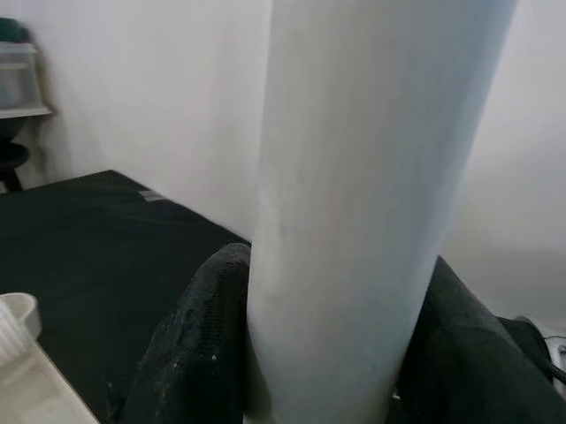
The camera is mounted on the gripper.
Question: What is the distance between the camera and point column 369, row 363?
A) 0.061 m
B) 0.043 m
Answer: A

Question: What's the distance from my viewpoint to point column 17, row 365?
A) 0.303 m
B) 0.496 m
Answer: A

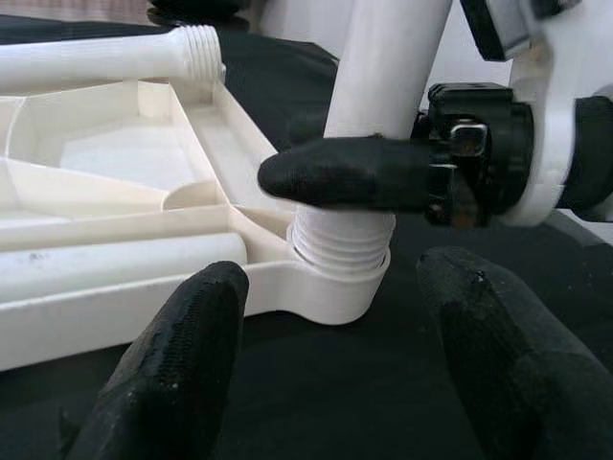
Question: What is the distance between the camera and point column 581, row 106?
A) 0.078 m
B) 0.266 m
C) 0.144 m
D) 0.042 m
Answer: C

Question: What's the distance from my viewpoint to point column 566, row 19?
A) 0.060 m
B) 0.490 m
C) 0.244 m
D) 0.121 m
Answer: D

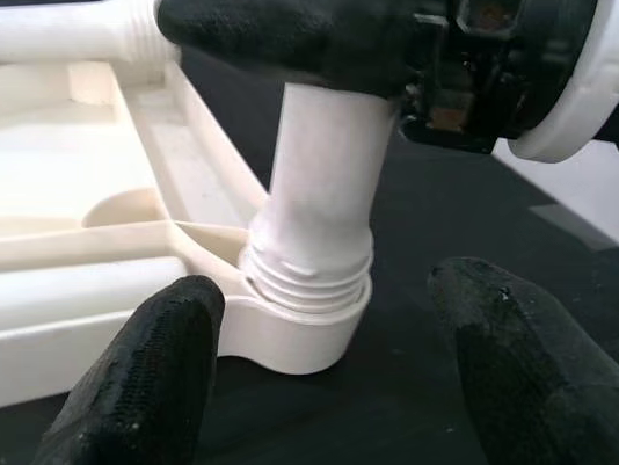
Question: What is the distance between the camera and point column 253, row 393?
A) 0.275 m
B) 0.188 m
Answer: B

Question: What's the distance from my viewpoint to point column 397, row 34?
A) 0.050 m
B) 0.107 m
Answer: B

